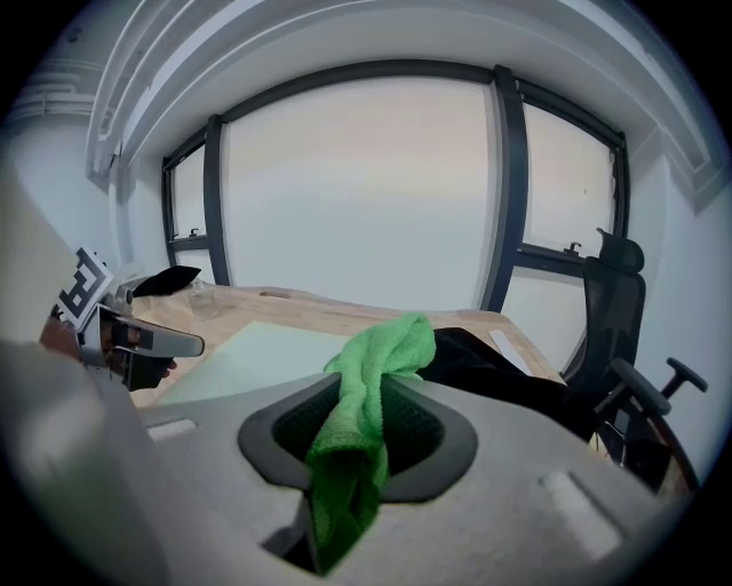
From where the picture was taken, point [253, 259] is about 98.8 centimeters away.
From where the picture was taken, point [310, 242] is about 85.4 centimeters away.
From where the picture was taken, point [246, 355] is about 18.8 centimeters away.
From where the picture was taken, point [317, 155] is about 68.8 centimeters away.
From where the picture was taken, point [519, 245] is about 55.6 centimeters away.
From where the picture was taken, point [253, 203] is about 85.3 centimeters away.
